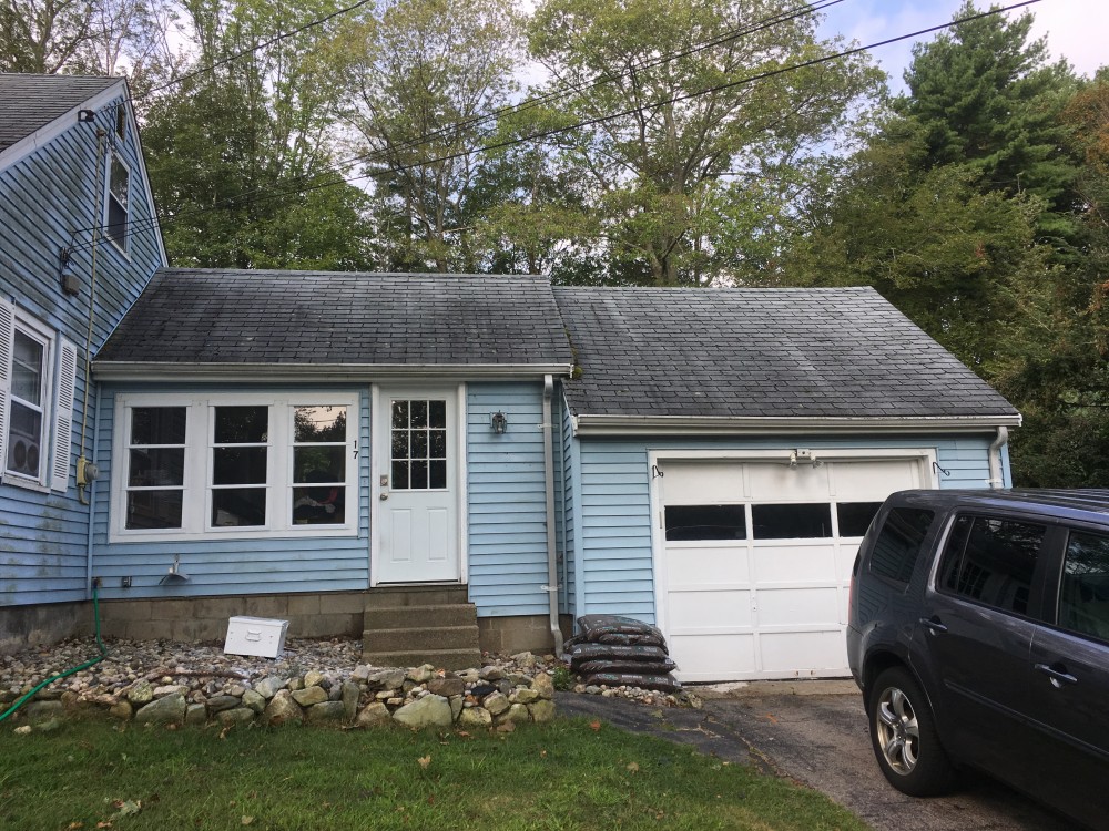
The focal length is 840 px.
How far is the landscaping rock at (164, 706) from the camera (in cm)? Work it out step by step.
Edges: (137, 711), (186, 708)
Real size ~ 29.8 cm
Size in pixels = sqrt((186 - 137)**2 + (711 - 708)**2) = 49 px
Depth = focal length * real size / size in pixels = 840 * 29.8 / 49 = 510.9 cm
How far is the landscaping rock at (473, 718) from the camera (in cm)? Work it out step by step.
Edges: (458, 718), (492, 717)
Real size ~ 21.0 cm
Size in pixels = sqrt((492 - 458)**2 + (718 - 717)**2) = 34 px
Depth = focal length * real size / size in pixels = 840 * 21.0 / 34 = 518.8 cm
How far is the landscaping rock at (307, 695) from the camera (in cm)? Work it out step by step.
Edges: (294, 700), (326, 692)
Real size ~ 20.7 cm
Size in pixels = sqrt((326 - 294)**2 + (700 - 692)**2) = 33 px
Depth = focal length * real size / size in pixels = 840 * 20.7 / 33 = 526.9 cm
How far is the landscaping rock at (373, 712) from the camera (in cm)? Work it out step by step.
Edges: (355, 722), (390, 712)
Real size ~ 22.4 cm
Size in pixels = sqrt((390 - 355)**2 + (722 - 712)**2) = 36 px
Depth = focal length * real size / size in pixels = 840 * 22.4 / 36 = 522.7 cm
